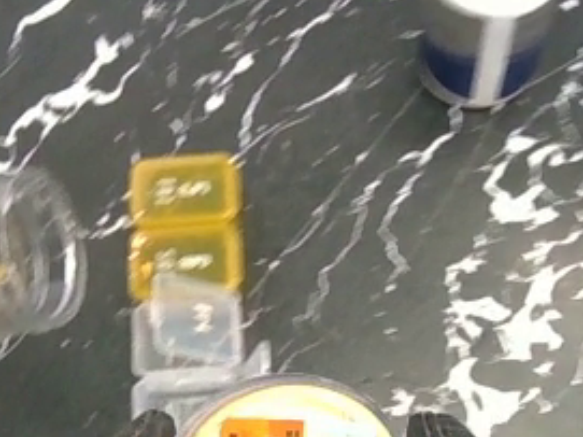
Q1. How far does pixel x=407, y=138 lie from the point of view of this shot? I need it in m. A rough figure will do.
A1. 0.36 m

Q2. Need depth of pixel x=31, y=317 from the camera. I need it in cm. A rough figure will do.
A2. 19 cm

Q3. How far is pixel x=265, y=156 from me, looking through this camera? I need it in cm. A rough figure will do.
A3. 36 cm

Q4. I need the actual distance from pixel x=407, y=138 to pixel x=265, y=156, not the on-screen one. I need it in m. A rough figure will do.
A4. 0.06 m

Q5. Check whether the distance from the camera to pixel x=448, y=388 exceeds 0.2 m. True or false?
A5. True

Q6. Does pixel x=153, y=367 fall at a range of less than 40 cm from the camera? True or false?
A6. True

